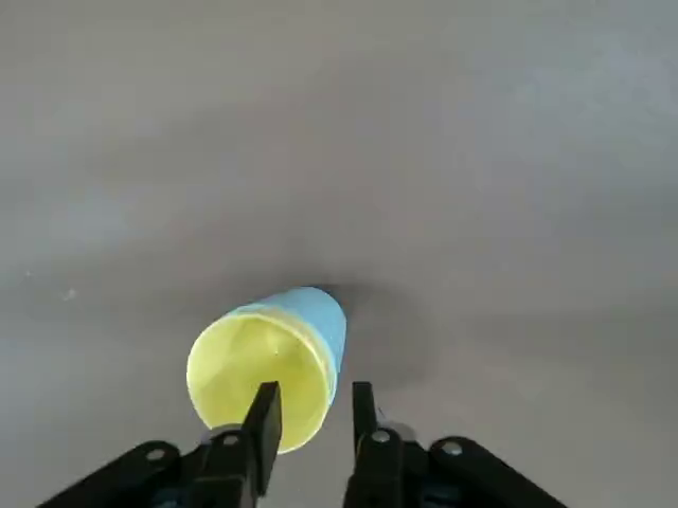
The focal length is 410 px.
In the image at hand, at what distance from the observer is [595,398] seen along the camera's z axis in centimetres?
27.2

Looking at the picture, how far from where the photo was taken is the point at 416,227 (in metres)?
0.279

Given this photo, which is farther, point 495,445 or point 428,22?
point 495,445

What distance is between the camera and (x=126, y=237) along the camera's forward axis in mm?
326

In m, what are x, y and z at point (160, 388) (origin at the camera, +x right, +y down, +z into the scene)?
(-0.150, 0.111, 0.340)

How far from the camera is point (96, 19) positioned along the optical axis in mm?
304

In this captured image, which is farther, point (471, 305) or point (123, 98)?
point (123, 98)

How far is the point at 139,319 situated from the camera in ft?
1.098

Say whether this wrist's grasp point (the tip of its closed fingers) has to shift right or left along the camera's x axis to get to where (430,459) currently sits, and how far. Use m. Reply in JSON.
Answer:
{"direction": "right", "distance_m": 0.031}

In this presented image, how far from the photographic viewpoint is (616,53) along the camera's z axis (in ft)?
0.790

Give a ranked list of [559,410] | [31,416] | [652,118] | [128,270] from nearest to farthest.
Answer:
[652,118], [559,410], [128,270], [31,416]

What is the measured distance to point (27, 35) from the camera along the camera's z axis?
31.7 centimetres

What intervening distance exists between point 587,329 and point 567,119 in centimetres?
13.6

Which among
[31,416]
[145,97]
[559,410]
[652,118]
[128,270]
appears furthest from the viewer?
[31,416]

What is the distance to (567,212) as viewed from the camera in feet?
0.850

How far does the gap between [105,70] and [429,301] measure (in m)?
0.297

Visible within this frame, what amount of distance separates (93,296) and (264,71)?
0.231 metres

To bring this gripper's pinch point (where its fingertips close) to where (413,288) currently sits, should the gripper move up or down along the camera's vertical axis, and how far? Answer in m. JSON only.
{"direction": "up", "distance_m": 0.032}

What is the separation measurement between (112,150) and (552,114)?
31.5 cm

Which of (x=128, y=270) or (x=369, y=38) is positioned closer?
(x=369, y=38)

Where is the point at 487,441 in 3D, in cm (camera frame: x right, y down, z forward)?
(10.5, 13.3, 29.1)

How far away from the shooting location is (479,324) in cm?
28.1

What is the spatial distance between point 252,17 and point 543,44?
191 mm

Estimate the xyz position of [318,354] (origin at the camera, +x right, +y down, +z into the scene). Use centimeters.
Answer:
(-1.0, 4.6, 19.1)

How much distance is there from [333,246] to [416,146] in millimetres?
89

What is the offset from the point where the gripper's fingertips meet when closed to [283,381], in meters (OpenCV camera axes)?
(-0.022, 0.012, 0.062)

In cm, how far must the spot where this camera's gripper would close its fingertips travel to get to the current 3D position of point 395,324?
14.5
